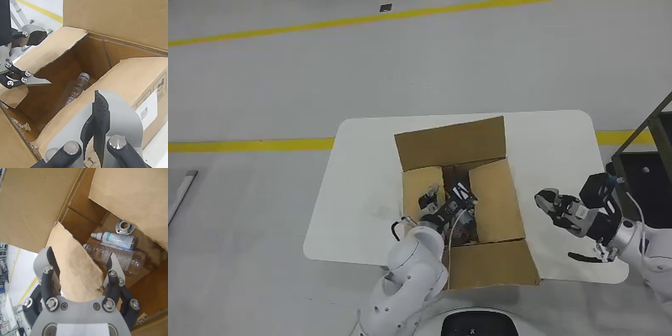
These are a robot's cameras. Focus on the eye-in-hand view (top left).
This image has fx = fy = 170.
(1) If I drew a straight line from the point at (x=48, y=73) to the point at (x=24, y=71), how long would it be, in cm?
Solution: approximately 9.3 centimeters
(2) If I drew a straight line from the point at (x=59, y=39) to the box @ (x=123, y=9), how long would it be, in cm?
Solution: approximately 16.5 centimeters
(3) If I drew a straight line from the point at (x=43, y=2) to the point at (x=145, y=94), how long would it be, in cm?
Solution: approximately 352.6 centimeters
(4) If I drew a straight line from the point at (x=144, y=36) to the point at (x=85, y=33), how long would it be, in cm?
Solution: approximately 14.1 centimeters
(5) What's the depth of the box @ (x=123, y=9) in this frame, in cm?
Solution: approximately 28.8 centimeters
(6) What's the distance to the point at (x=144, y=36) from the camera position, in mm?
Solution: approximately 265 millimeters
